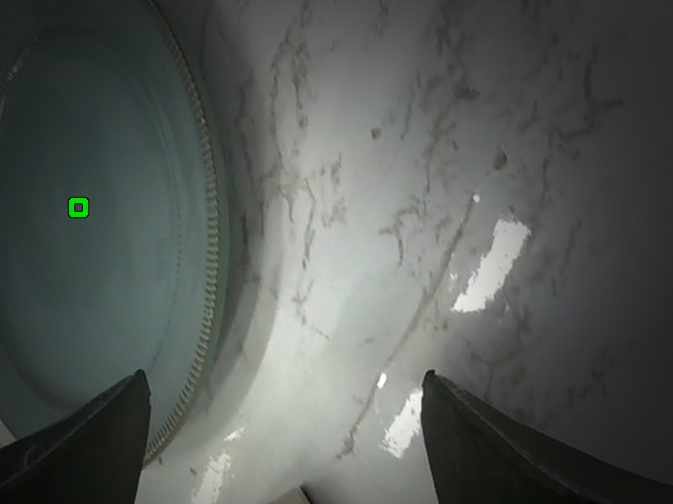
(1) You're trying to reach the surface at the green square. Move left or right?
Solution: Pretty sure it's left.
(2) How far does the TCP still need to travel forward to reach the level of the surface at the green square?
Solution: 4 inches more.
